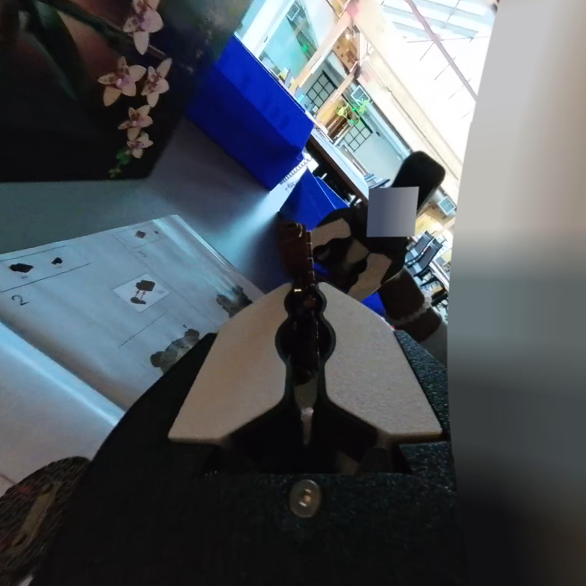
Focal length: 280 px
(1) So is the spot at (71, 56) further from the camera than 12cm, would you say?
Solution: Yes.
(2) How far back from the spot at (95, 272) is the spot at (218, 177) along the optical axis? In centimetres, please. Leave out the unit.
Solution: 27.6
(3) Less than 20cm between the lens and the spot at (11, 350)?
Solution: Yes.
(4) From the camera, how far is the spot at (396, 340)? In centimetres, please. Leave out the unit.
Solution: 8.9
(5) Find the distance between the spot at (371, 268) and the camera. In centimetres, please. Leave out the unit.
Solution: 30.0
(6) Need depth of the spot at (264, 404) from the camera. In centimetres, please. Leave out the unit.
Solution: 7.0
